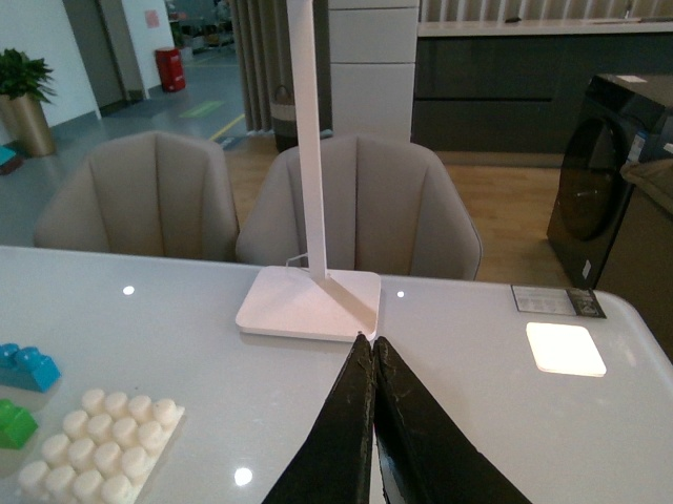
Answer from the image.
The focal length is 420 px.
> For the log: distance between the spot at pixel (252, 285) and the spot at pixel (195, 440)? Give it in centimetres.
29.1
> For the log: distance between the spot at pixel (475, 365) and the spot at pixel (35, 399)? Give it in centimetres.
59.6
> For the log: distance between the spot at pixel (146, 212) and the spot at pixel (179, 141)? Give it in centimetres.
19.3
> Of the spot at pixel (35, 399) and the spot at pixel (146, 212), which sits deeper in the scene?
spot at pixel (146, 212)
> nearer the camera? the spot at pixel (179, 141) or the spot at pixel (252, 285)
spot at pixel (252, 285)
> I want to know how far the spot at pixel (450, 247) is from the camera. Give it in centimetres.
86.8
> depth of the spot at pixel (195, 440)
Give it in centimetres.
49.2
